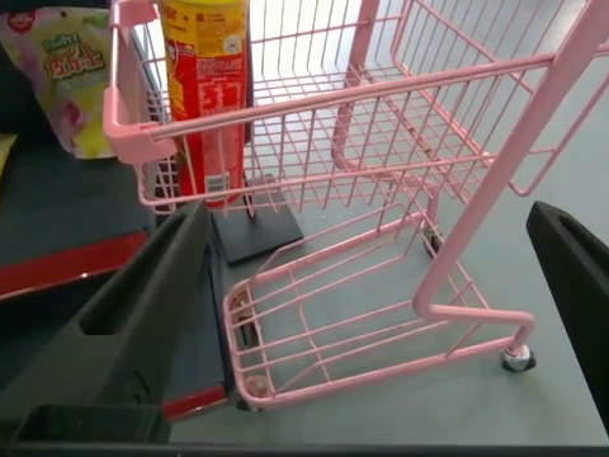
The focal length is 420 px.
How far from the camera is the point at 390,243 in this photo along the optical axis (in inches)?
45.25

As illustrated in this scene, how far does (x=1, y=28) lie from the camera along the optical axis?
1.901ft

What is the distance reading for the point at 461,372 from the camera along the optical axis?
3.132ft

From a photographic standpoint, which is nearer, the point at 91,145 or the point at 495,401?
the point at 91,145

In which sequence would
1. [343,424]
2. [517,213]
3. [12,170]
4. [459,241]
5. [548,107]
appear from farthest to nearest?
[517,213]
[343,424]
[12,170]
[459,241]
[548,107]

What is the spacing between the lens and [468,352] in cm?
82.3

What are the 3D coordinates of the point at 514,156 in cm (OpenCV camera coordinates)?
(21.3, -7.3, 40.7)

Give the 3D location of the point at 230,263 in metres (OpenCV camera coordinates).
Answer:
(-0.196, 0.094, 1.128)

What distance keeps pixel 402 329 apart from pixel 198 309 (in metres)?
0.481

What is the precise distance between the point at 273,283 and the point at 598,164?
1.188 meters

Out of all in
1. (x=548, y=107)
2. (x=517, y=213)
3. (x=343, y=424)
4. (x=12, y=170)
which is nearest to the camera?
(x=548, y=107)

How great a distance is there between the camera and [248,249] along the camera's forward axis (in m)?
1.154

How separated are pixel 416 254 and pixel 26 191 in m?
0.879

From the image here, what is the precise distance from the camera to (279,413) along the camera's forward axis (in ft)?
2.952

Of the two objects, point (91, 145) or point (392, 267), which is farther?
point (392, 267)

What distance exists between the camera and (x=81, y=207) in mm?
596

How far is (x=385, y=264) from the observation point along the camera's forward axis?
1099mm

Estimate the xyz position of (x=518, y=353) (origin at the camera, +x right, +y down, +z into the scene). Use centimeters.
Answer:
(47.8, 28.1, 89.7)

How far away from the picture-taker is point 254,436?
87.2 centimetres

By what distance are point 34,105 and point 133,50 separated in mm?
283

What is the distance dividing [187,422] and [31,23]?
755 millimetres

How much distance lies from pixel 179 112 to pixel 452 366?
2.860 ft

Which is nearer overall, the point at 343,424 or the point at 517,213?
the point at 343,424
